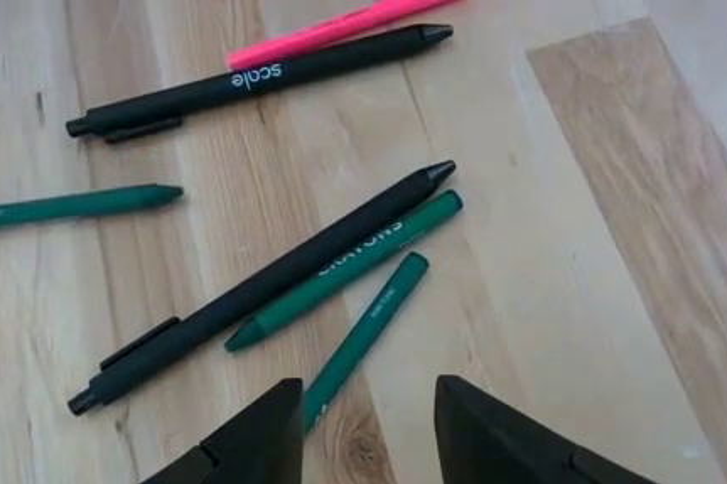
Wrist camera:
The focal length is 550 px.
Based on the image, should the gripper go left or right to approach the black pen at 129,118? left
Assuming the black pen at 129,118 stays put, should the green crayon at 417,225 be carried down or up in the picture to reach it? up
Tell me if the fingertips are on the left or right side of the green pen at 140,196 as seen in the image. right
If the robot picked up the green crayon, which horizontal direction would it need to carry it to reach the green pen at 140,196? left
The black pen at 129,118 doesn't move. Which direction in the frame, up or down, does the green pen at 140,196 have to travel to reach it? up
